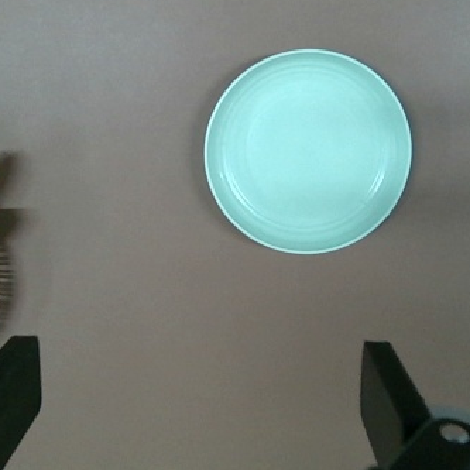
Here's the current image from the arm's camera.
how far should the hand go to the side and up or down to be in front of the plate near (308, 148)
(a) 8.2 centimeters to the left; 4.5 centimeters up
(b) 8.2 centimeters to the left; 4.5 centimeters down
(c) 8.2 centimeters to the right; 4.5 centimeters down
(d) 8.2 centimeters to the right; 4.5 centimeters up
(d) 8.2 centimeters to the right; 4.5 centimeters up
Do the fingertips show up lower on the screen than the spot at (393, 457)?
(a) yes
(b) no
(b) no
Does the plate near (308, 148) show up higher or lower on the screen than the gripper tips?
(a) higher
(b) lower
(a) higher
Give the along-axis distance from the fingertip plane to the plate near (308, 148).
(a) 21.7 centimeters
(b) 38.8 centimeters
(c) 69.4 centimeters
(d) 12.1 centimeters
(b) 38.8 centimeters
